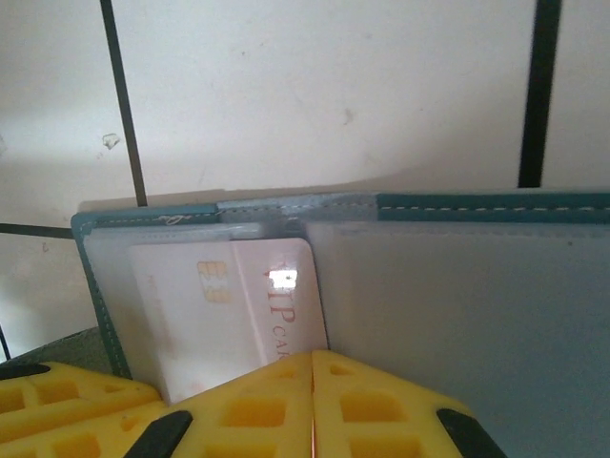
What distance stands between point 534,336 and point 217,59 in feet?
0.299

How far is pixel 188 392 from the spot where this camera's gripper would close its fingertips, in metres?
0.045

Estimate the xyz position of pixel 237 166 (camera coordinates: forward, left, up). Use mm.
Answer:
(95, 17, 17)

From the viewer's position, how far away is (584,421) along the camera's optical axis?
0.244 ft

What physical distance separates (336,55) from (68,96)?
84 millimetres

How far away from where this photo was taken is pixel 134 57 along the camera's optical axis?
3.85 inches

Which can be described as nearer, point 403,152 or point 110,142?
point 403,152

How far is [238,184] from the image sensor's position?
0.317 feet

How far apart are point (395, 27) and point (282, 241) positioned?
0.162 feet

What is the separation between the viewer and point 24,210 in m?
0.135

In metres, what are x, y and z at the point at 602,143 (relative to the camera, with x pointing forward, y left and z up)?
(0.065, -0.052, 0.016)

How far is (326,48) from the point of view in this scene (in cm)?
7.9

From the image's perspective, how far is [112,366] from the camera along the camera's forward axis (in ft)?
0.430

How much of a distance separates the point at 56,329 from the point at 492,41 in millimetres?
172

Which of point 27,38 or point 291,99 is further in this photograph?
point 27,38

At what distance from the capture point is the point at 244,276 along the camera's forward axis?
92 millimetres

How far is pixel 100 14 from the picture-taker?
0.098 metres

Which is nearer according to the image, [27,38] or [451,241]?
[451,241]

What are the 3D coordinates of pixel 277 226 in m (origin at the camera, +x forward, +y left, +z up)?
(0.089, 0.006, 0.002)

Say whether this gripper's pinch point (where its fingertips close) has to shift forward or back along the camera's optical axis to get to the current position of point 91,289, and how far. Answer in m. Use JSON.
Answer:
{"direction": "forward", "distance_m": 0.030}

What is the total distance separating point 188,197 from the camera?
0.104m

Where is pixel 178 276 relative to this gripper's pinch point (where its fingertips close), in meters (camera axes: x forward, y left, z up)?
(0.008, 0.036, 0.023)

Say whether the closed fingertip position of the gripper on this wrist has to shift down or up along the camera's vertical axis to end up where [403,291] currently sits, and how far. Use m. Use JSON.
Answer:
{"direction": "up", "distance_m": 0.022}

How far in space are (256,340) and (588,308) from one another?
72mm

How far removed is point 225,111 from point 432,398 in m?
0.077
